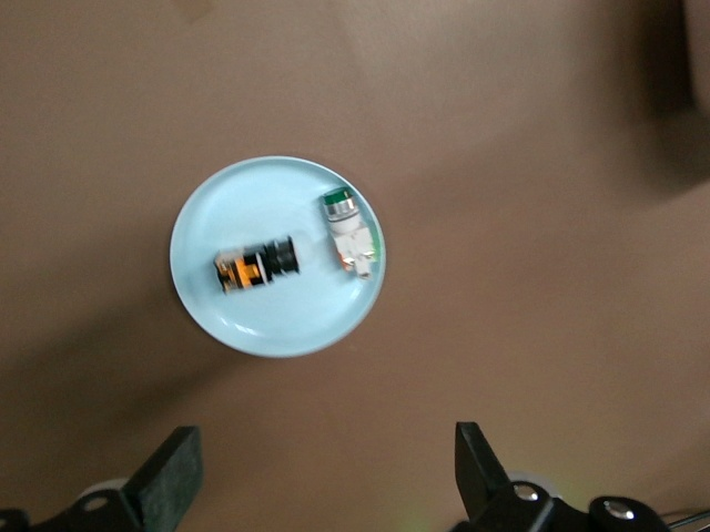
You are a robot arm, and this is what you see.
Which is nearer to us in this shot, pixel (272, 472) or pixel (137, 212)?
Answer:
Pixel (137, 212)
Which is nearer to us in this shot, pixel (230, 386) or pixel (154, 79)?
Answer:
Pixel (154, 79)
I'm wondering how far pixel (154, 79) is from pixel (230, 386).
Answer:
0.285 m
What's the camera depth reading for pixel (141, 83)?
Answer:
0.329 m
